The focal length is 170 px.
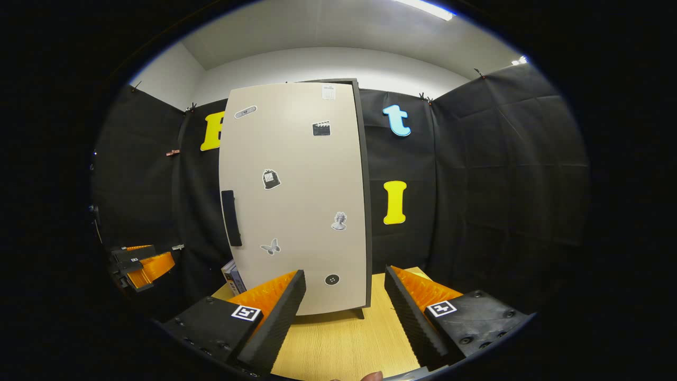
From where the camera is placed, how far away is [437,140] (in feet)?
3.073

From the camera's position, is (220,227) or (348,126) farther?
(220,227)

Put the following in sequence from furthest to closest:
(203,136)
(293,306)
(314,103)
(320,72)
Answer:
1. (320,72)
2. (203,136)
3. (314,103)
4. (293,306)

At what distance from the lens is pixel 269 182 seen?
0.348 meters

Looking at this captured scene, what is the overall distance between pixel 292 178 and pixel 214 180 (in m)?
0.673

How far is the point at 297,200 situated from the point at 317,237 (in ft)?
0.356

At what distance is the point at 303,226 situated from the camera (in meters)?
0.373

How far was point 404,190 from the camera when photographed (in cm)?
96.9

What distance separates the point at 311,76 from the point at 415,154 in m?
0.958

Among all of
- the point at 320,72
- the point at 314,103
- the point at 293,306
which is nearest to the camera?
the point at 293,306

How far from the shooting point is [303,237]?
37.4 centimetres

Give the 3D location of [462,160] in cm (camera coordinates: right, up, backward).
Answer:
(68.0, 21.7, -74.6)

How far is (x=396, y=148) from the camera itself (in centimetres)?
93.1

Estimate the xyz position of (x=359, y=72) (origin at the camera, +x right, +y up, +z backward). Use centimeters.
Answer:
(14.5, 99.3, -91.2)

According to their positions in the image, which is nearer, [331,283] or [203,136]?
[331,283]

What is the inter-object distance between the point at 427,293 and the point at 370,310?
0.636 m

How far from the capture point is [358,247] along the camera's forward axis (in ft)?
1.347

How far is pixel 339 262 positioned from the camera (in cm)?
40.0

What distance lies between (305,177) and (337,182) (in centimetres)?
7.2

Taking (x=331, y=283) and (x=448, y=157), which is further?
(x=448, y=157)

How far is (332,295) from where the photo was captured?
1.309 ft

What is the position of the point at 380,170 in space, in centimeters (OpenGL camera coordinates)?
(22.9, 15.4, -93.4)

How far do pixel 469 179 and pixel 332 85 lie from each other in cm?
82.4
